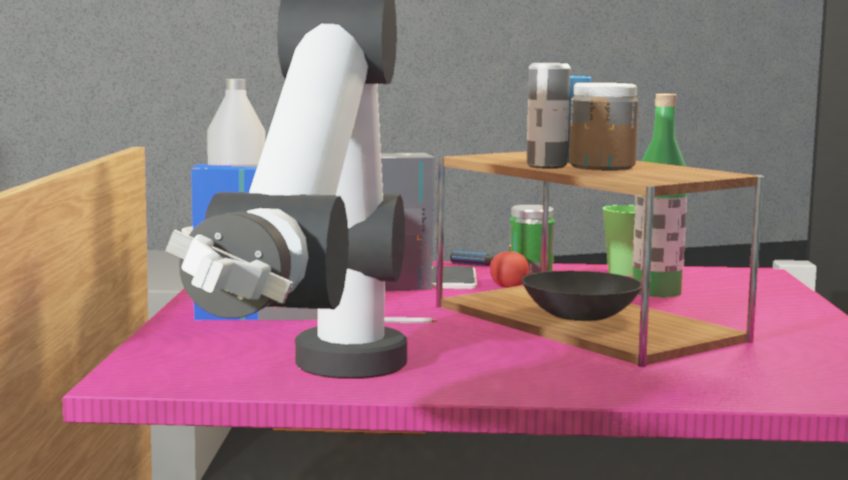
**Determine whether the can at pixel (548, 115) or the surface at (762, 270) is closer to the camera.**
The can at pixel (548, 115)

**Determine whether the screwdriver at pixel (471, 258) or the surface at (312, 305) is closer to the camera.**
The surface at (312, 305)

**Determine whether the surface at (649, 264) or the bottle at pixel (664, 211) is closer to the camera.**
The surface at (649, 264)

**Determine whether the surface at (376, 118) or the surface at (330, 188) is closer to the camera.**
The surface at (330, 188)

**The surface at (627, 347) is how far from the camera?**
150cm

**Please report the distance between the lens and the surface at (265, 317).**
166cm

